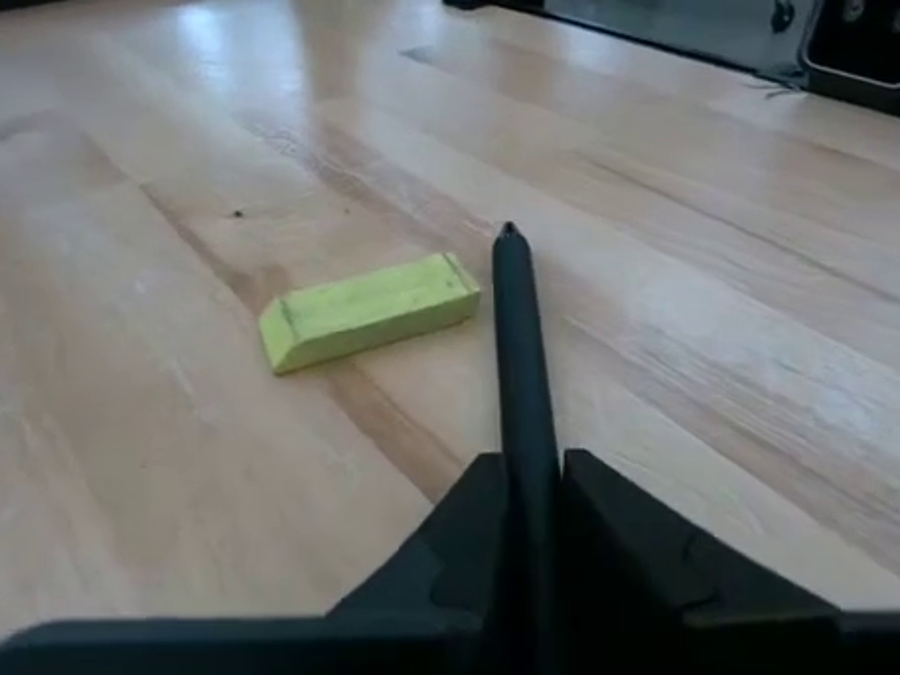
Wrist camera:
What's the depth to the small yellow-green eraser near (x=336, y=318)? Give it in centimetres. 14.2 cm
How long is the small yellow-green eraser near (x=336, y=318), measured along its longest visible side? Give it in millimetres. 50 mm
